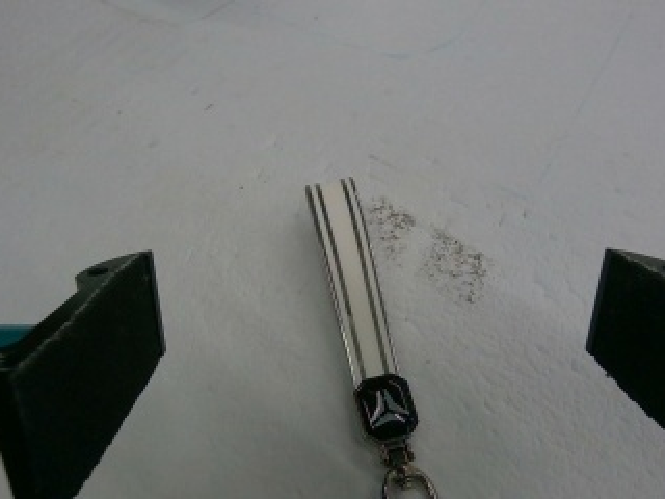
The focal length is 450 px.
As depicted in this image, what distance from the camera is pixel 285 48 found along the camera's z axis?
0.766 feet

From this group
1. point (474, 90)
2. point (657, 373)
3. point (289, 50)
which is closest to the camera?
point (657, 373)

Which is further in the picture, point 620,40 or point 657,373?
point 620,40

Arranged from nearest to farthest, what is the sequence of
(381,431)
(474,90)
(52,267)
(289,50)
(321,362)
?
(381,431), (321,362), (52,267), (474,90), (289,50)

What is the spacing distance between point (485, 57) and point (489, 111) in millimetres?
40

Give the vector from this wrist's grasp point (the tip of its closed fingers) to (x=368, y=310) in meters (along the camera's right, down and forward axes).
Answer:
(0.004, 0.010, 0.028)

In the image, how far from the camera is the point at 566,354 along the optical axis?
141 millimetres

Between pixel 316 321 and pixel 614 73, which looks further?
pixel 614 73

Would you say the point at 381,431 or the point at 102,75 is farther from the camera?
the point at 102,75

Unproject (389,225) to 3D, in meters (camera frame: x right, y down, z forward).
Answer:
(0.021, -0.009, 0.171)

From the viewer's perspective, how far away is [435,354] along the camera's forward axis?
143mm

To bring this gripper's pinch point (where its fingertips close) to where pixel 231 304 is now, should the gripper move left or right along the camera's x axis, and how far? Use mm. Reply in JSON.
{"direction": "left", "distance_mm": 42}

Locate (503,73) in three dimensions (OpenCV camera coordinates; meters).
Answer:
(0.082, -0.084, 0.217)

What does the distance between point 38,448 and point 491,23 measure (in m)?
0.262

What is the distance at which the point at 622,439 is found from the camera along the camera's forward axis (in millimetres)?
128

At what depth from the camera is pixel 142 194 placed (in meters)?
0.184

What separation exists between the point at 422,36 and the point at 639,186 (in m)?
0.127

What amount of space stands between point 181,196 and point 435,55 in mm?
142

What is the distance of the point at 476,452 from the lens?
0.128 metres

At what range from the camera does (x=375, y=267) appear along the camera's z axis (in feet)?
0.482

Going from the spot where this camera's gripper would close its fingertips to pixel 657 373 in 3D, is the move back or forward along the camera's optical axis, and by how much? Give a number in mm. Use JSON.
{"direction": "back", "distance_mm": 35}

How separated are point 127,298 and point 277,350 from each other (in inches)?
2.76

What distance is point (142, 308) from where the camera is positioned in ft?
0.290

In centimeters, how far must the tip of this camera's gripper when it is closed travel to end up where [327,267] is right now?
3.6

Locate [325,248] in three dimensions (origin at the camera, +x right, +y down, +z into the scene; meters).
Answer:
(-0.002, 0.000, 0.149)

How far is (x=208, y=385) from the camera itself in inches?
5.54

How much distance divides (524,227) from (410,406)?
0.272 ft
